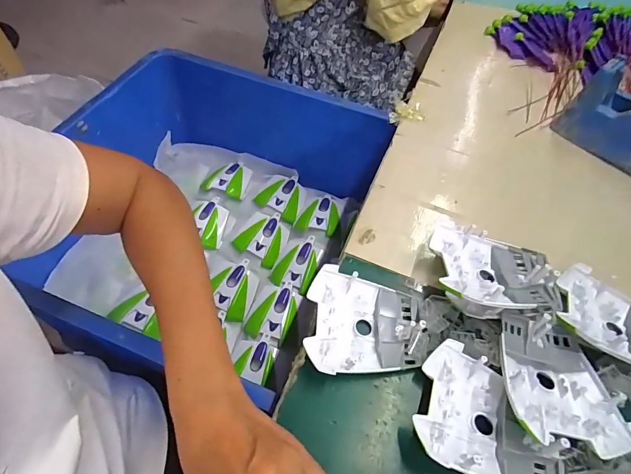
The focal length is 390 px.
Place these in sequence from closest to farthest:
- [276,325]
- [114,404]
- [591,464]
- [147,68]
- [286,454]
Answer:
[286,454] → [591,464] → [114,404] → [276,325] → [147,68]

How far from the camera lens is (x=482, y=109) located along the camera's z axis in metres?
0.576

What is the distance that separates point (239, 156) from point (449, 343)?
608 millimetres

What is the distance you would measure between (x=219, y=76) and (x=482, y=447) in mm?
664

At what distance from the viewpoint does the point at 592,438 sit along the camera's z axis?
1.032 feet

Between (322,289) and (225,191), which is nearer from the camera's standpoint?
(322,289)

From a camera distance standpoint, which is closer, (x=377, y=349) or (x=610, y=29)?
(x=377, y=349)

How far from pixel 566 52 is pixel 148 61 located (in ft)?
2.377

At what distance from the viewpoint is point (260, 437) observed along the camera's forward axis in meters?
0.260

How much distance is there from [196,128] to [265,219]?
24.9 cm

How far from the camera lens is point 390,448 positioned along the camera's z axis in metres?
0.328

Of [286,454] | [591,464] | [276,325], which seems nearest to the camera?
[286,454]

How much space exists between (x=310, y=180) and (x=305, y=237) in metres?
0.137

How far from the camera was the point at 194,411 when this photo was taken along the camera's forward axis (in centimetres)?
26.5

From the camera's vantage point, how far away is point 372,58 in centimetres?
73.8

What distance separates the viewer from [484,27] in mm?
704

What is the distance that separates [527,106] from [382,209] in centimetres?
30.8

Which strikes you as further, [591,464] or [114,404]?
[114,404]

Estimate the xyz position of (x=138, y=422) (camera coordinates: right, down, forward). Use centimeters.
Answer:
(-19.8, 20.6, 42.8)

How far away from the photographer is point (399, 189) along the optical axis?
0.474m

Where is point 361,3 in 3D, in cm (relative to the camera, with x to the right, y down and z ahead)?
(8.1, -41.3, 67.6)

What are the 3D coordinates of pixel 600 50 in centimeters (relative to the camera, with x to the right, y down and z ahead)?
(46.6, -30.6, 64.5)

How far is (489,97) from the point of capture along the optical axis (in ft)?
1.950
